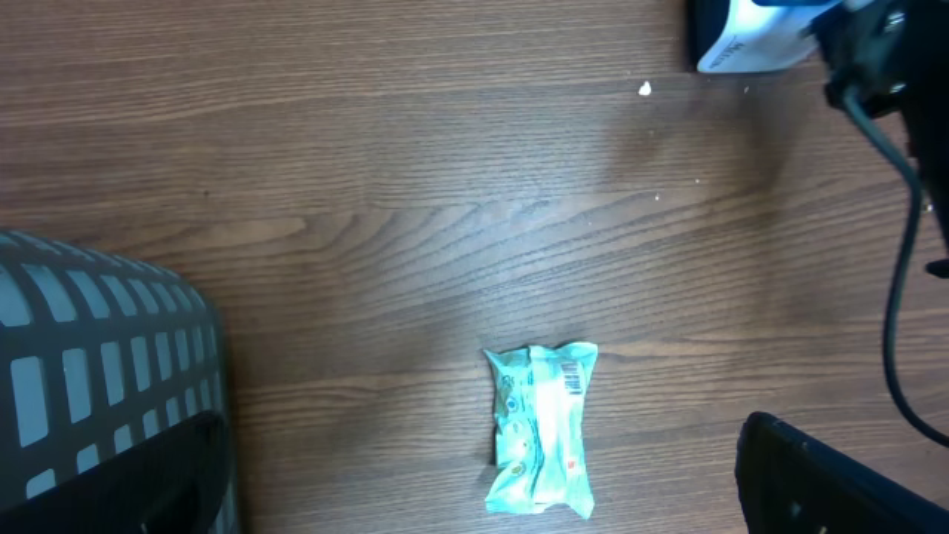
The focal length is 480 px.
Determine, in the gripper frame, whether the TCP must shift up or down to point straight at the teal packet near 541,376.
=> down
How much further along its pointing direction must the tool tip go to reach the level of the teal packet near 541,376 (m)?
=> approx. 0.212 metres
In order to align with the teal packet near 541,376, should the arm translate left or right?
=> right
